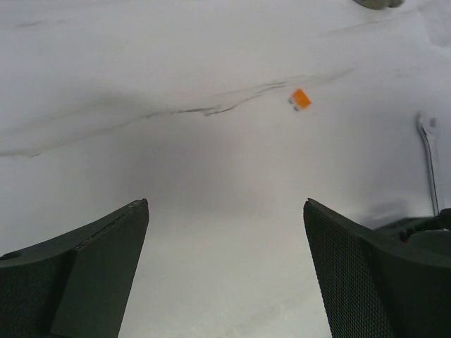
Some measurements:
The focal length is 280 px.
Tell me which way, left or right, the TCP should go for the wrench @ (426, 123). right
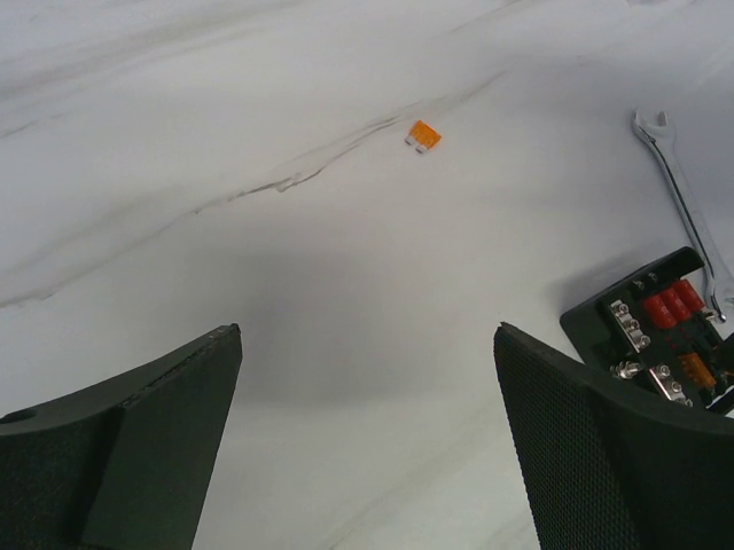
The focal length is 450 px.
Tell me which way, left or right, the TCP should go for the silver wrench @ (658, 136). right
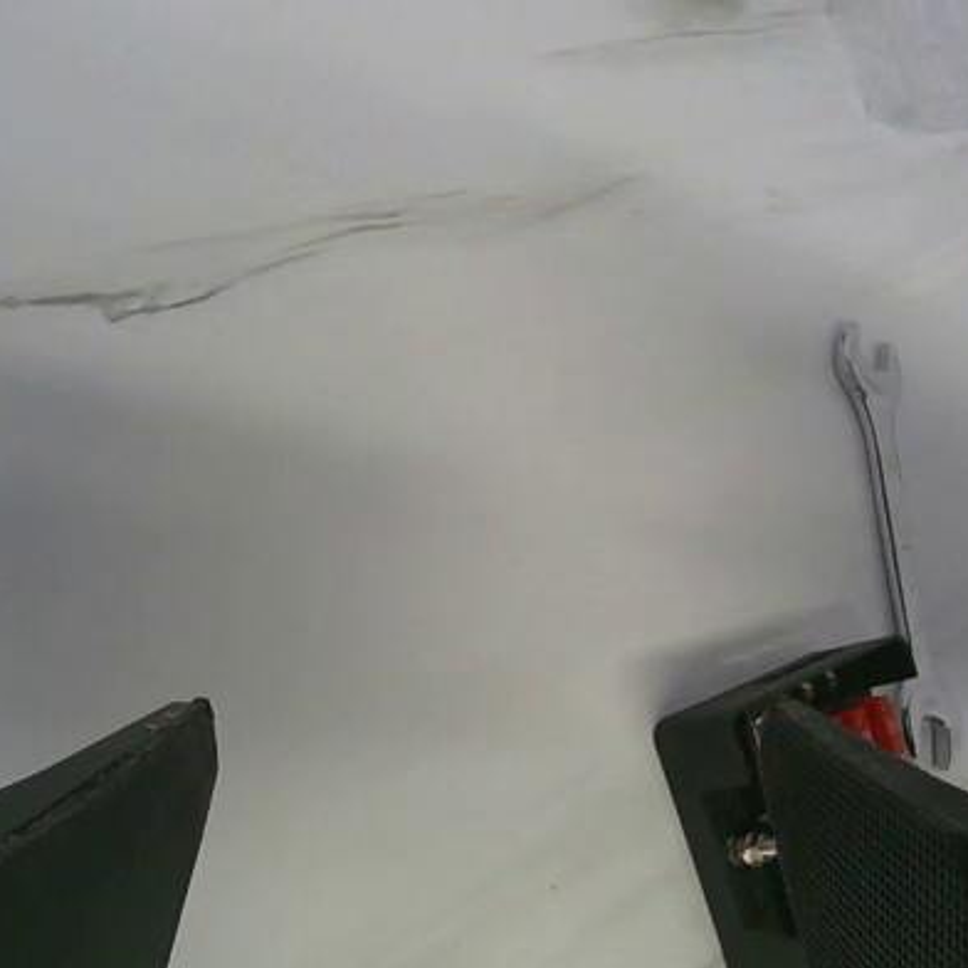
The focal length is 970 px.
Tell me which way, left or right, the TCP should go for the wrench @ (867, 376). right
